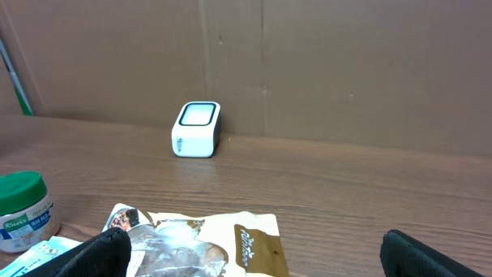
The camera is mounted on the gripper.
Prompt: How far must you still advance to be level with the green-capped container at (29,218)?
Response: Around 181 mm

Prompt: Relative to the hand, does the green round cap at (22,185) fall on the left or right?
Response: Left

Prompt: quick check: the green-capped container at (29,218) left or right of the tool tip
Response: Left

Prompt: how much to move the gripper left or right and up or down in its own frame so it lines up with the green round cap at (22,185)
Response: Left by 290 mm and down by 107 mm

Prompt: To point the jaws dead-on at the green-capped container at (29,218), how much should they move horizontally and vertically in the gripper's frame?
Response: Left by 282 mm and down by 145 mm

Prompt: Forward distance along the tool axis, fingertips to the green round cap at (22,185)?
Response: Around 197 mm

